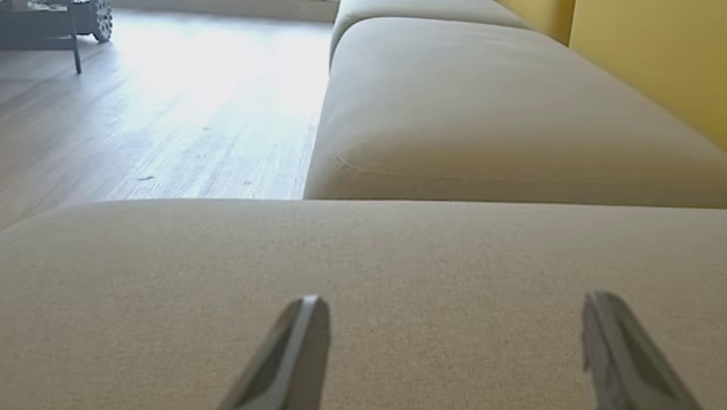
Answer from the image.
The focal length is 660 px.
(1) For this image, determine the depth of point (508, 178). Give it in mm. Tell me briefly.
Solution: 744 mm, roughly.
(2) Are the camera and point (438, 177) less than 510 mm apart? (yes/no)
Solution: No.
(3) I want the one farther from the camera, point (127, 35) or point (192, 77). Tell me briefly.
Solution: Point (127, 35).
(4) How much distance separates the camera from point (312, 256)? Give it in mm. Tell me briefly.
Solution: 454 mm or so.
(5) Compare point (355, 166) with point (668, 38): which one is closer to the camera? Answer in a sentence.
Solution: Point (355, 166) is nearer.
